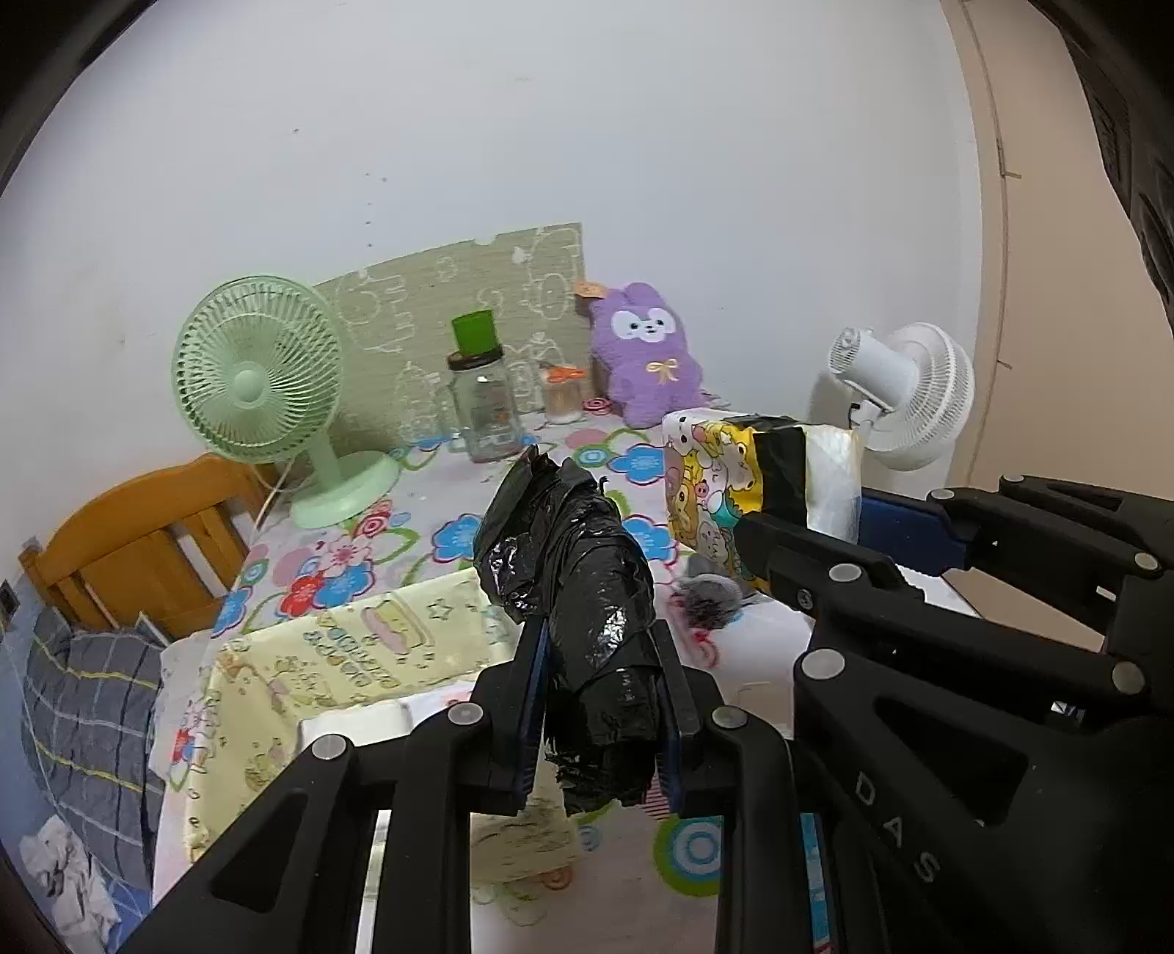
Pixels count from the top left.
[request] If you ran np.flipud on the photo, which side would the green desk fan appear on, left or right?
[reply] left
[request] If you read the photo like a line of English text, does the green desk fan come before or after the middle?
[reply] before
[request] Assuming identical actual sizes, which would cover fewer pixels: the black plastic bag roll or the purple plush bunny?
[reply] the purple plush bunny
